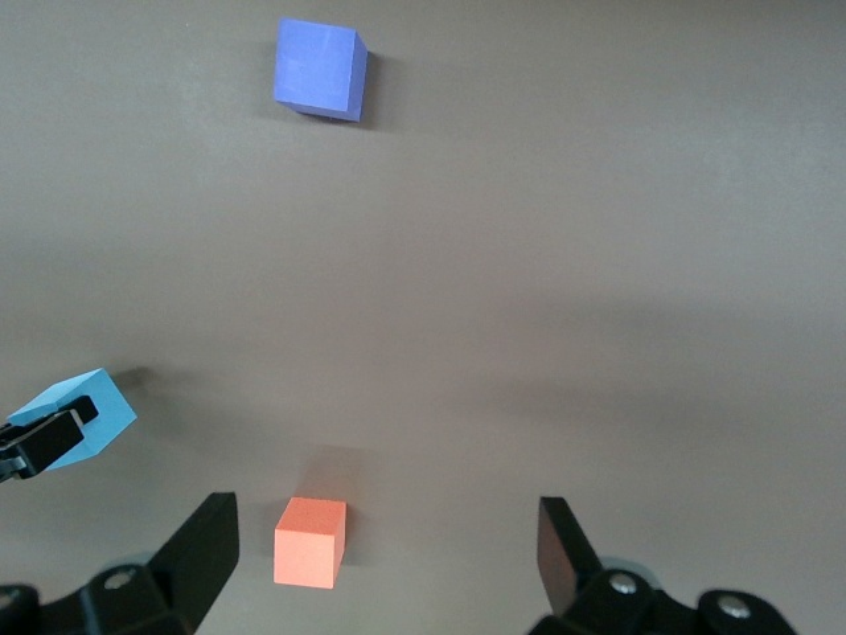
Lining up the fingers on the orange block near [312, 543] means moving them 9.8 centimeters to the left and 19.9 centimeters down.
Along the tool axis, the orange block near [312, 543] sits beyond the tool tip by 31.9 centimeters.
